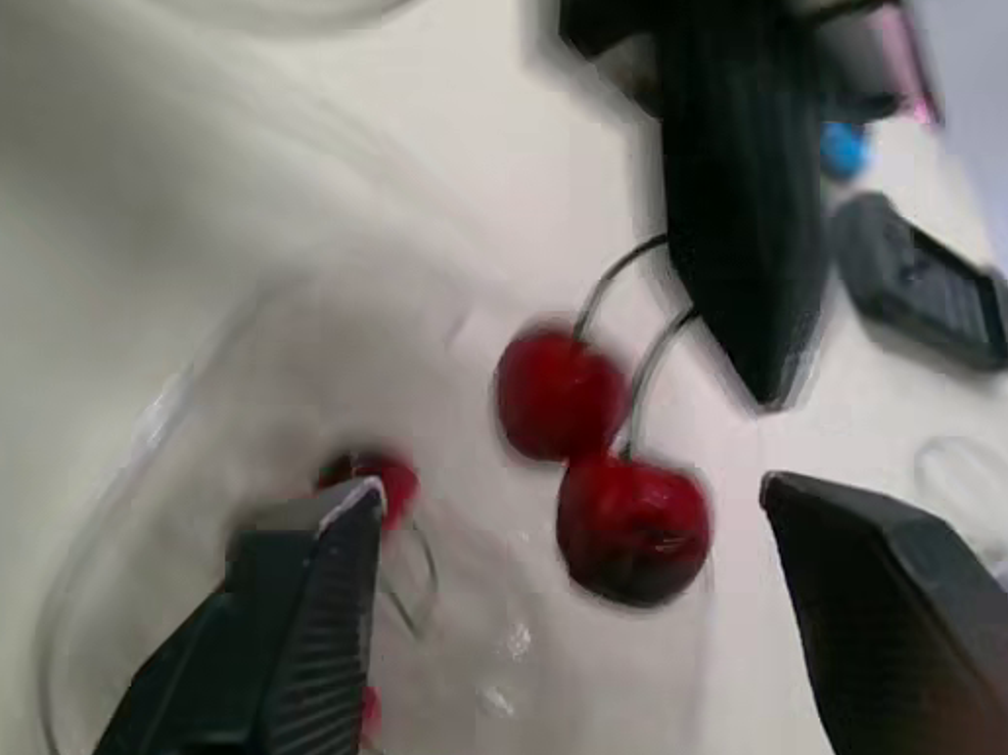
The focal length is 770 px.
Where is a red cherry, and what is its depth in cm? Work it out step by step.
Location: (560, 388)
Edges: (562, 327), (562, 460)
Size in pixels = 460 − 327 = 133 px
Physical size ≈ 2.5 cm
Distance from the camera = focal length × physical size / size in pixels = 770 × 2.5 / 133 = 14.5 cm
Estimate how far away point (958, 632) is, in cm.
6.2
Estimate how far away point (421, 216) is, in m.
0.331
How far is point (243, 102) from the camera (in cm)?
30.6
